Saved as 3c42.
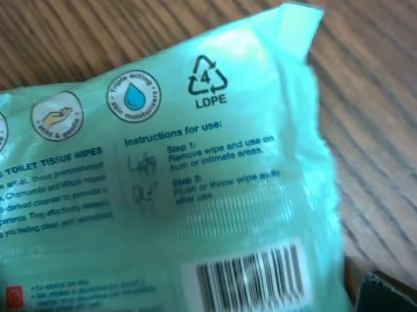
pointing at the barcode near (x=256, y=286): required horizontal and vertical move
You'd go 22mm right and 0mm up.
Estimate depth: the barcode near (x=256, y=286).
About 96mm.
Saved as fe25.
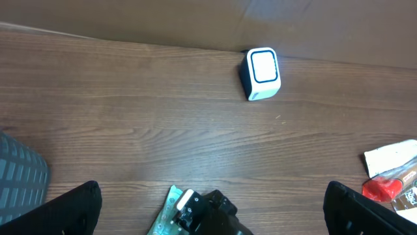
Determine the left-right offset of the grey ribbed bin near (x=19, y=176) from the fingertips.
From here, 297mm left.
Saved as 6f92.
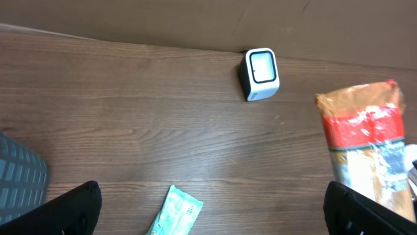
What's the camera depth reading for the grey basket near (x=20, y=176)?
The camera is 331mm from the grey basket near (x=20, y=176).
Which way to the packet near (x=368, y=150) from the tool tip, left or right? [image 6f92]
Right, that's it.
